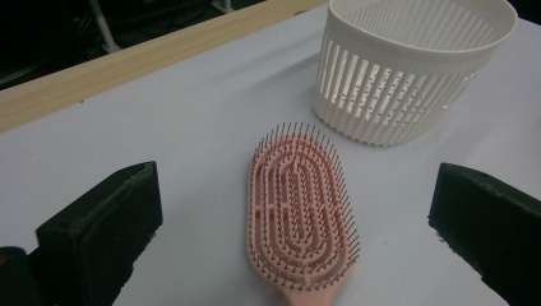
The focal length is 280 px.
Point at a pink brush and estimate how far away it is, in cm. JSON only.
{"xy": [303, 244], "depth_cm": 18.0}
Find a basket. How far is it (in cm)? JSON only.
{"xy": [408, 49], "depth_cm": 17.4}
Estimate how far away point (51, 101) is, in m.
0.28
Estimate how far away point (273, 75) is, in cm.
30.9
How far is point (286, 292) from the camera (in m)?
0.16
